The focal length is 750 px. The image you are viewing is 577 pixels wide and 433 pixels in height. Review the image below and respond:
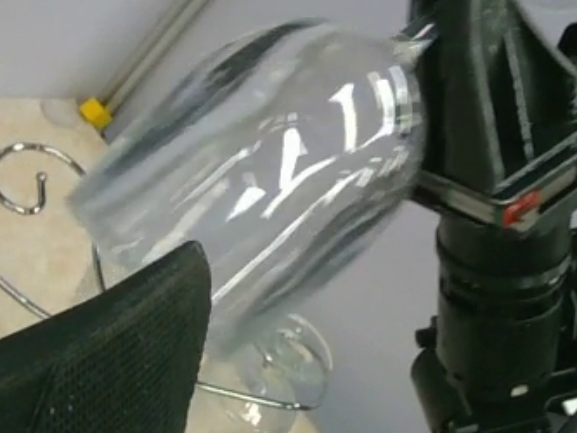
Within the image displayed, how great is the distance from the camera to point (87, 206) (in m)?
0.192

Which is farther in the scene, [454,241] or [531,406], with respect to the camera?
[531,406]

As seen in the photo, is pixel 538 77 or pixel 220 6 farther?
pixel 220 6

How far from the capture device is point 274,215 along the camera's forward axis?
7.20 inches

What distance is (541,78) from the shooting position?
0.263 m

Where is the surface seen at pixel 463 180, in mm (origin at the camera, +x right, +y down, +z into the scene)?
(60, -12, 249)

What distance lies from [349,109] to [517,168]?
88 mm

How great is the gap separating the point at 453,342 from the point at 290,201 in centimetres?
17.4

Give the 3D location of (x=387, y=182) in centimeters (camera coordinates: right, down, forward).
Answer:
(2.6, -0.9, 19.6)

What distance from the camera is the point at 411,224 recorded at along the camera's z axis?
0.952 metres

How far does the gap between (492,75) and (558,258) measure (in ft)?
0.326

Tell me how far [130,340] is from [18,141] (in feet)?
3.048

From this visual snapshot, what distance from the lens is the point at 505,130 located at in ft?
0.808

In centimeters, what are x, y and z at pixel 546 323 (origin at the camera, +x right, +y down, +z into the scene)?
(11.1, 4.6, 31.3)

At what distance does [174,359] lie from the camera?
4.91 inches

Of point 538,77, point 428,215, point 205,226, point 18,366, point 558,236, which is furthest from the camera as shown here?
point 428,215

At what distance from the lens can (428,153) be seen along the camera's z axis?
254mm

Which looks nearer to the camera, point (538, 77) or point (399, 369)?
point (538, 77)

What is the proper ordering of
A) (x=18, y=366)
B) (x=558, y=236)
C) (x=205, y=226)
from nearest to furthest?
(x=18, y=366) < (x=205, y=226) < (x=558, y=236)

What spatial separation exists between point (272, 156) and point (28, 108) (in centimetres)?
92.8

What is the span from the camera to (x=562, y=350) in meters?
0.341

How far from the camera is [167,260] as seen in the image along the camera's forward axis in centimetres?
13.2

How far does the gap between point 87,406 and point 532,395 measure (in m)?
0.288
